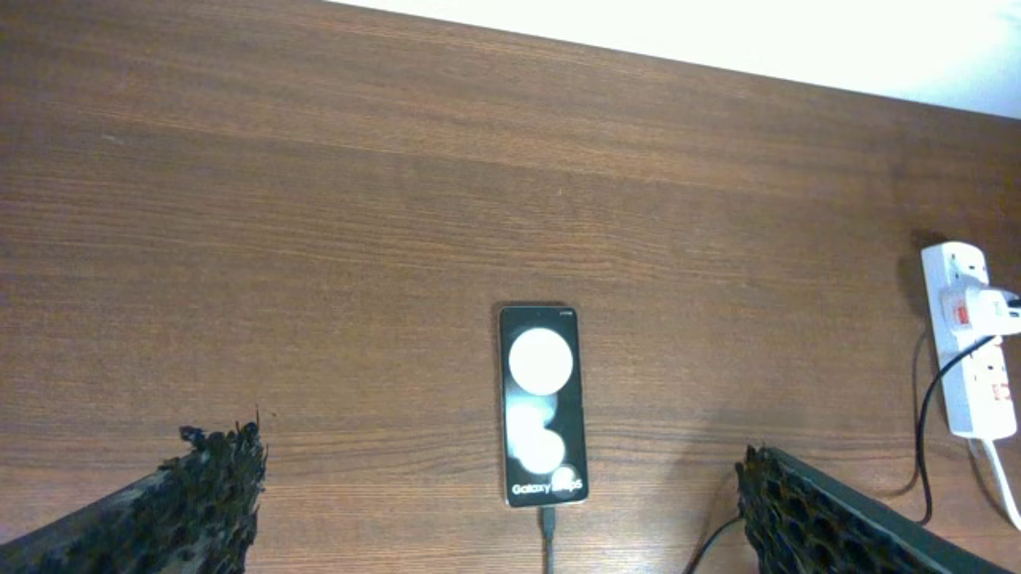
<question>If a sheet slid horizontally across the camera's lens and covered the phone before the socket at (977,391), which side did it come in from, right or left? Answer in JSON.</question>
<answer>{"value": "left"}</answer>
<question>To pan the camera from the phone toward the socket, which way should it turn, left or right? Answer in JSON.</question>
<answer>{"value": "right"}</answer>
